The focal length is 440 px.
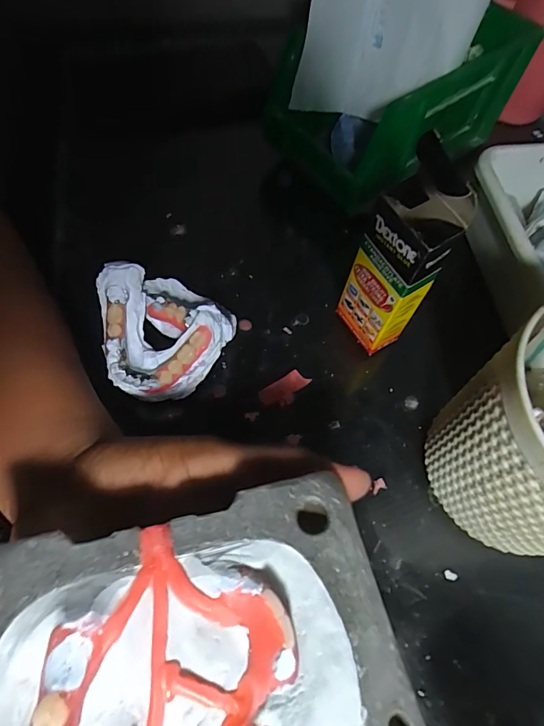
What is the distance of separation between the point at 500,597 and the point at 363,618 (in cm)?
13.4

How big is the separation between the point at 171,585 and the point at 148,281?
0.191 meters

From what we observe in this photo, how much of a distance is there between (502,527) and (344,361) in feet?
0.412

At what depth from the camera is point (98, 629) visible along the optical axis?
11.8cm

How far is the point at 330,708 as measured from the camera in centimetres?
11.8

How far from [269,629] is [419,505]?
146mm

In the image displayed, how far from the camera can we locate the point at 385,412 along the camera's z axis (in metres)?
0.265

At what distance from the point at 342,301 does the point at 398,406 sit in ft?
0.245

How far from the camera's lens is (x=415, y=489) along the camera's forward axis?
248 mm

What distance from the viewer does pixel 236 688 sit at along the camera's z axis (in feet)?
0.398

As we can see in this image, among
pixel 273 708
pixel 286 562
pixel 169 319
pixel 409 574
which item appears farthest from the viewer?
pixel 169 319

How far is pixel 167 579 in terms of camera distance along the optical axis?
0.131m

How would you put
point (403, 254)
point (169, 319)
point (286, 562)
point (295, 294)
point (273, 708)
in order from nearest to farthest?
point (273, 708) < point (286, 562) < point (403, 254) < point (169, 319) < point (295, 294)

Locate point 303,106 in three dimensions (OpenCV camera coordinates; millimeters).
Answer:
(23, -187, 317)

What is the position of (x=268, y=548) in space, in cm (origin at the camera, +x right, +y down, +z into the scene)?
(-0.1, 5.9, 13.9)

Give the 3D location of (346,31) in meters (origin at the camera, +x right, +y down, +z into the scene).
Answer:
(0.051, -0.225, 0.295)

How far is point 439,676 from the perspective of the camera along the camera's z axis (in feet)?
0.678

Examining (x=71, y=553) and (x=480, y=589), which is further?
(x=480, y=589)

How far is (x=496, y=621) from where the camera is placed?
21.8 cm

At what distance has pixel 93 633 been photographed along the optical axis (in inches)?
4.61

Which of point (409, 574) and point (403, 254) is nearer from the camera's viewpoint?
point (403, 254)

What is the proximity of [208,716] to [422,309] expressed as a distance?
0.835ft

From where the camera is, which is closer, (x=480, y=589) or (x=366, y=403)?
(x=480, y=589)
